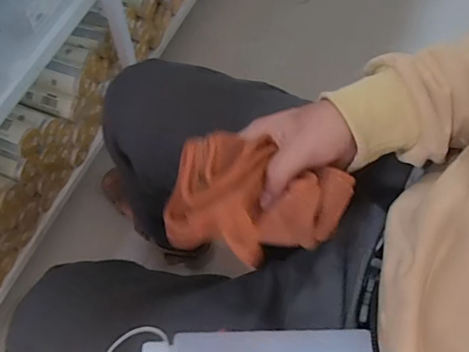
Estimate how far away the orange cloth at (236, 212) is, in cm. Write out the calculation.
Edge pixels: (168, 198), (351, 198)
Physical size ≈ 13.0 cm
Size in the image = 351 - 168 = 183 px
Focal length ≈ 460 px
Distance from the camera = focal length × physical size / size in the image = 460 × 13.0 / 183 = 32.7 cm
